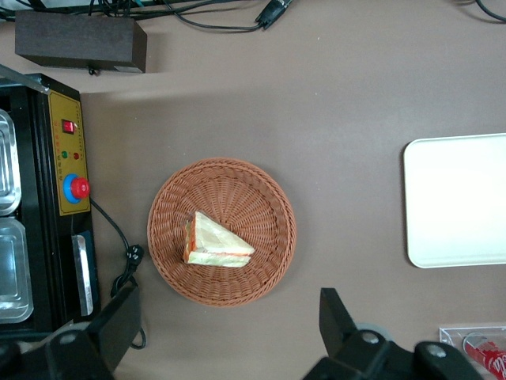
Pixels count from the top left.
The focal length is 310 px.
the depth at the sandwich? Roughly 547mm.
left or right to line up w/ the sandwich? Left.
